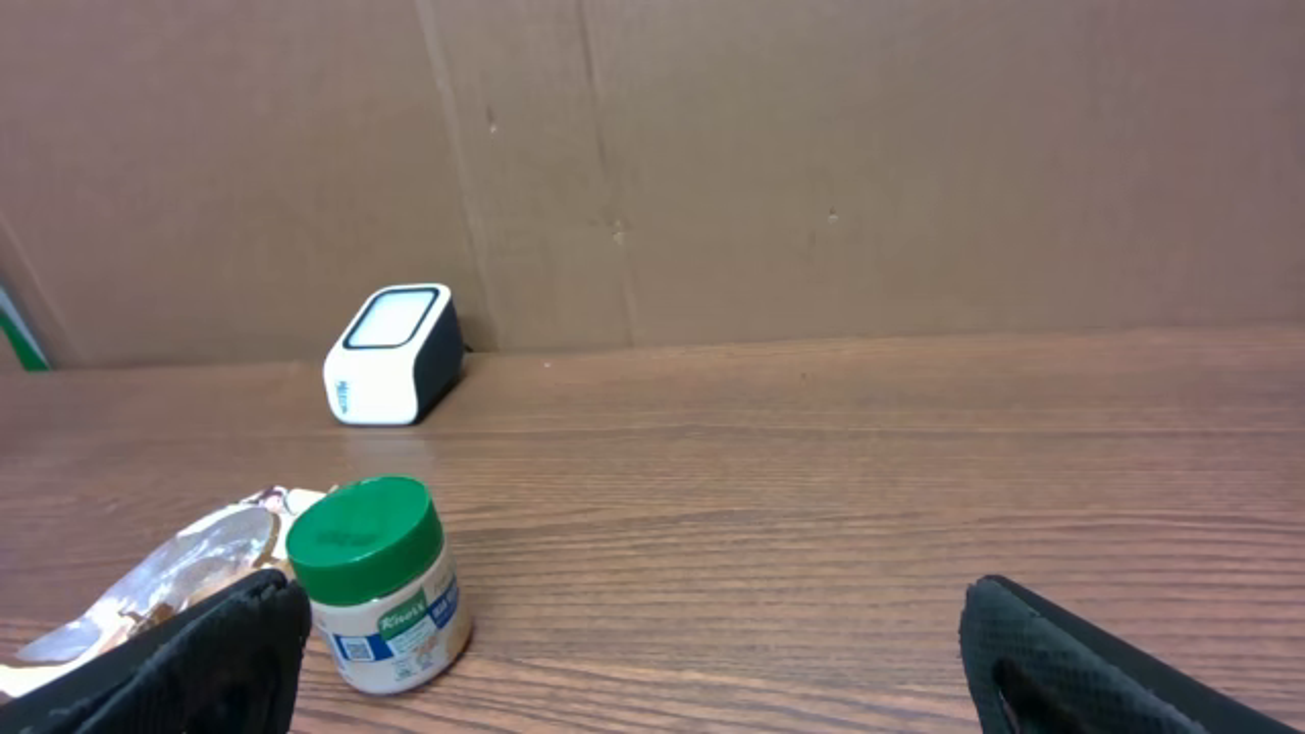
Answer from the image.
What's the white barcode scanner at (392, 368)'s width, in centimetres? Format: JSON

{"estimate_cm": 11.5}

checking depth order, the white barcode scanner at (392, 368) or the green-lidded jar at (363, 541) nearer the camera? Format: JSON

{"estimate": "green-lidded jar"}

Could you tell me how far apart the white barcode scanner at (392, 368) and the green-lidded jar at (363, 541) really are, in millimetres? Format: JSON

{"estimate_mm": 290}

